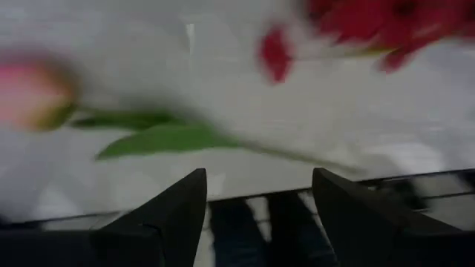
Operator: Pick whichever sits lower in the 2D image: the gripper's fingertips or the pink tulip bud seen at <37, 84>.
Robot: the gripper's fingertips
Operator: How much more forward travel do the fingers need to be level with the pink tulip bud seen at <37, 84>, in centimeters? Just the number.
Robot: 5.1
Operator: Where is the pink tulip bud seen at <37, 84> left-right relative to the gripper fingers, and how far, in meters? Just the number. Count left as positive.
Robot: +0.134
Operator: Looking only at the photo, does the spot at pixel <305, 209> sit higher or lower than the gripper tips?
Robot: lower
